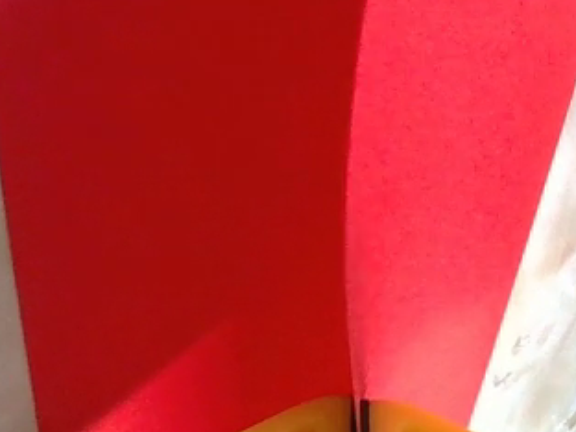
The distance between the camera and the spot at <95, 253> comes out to 89 mm.
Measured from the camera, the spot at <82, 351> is 93 mm away.
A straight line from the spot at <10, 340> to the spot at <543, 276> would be 151 mm long.
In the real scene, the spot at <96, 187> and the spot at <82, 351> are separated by 21 mm, point to point.
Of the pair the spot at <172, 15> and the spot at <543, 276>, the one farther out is the spot at <543, 276>.
